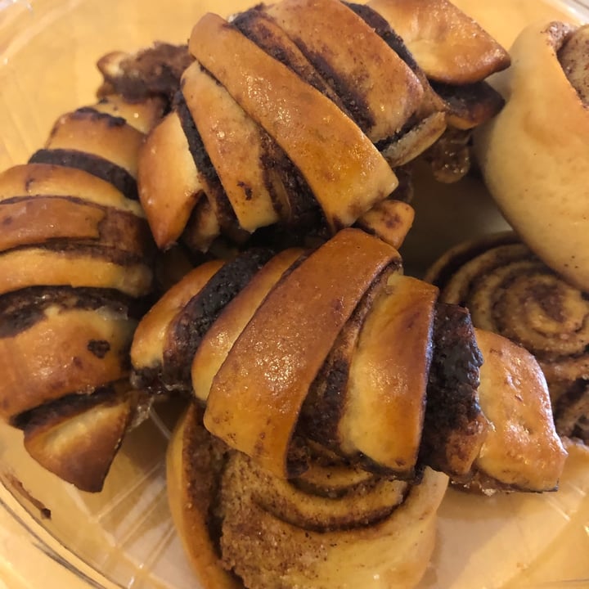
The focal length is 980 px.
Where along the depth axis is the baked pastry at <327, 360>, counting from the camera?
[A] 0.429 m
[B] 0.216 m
[B]
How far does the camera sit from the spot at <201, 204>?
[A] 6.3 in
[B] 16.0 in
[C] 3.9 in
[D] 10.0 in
[D]
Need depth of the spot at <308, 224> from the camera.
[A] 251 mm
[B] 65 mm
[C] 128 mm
[A]
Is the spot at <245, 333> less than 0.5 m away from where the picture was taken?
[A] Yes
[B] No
[A]
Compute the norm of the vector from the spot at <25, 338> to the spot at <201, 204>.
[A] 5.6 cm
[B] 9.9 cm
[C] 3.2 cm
[A]
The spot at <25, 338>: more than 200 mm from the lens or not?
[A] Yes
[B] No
[A]
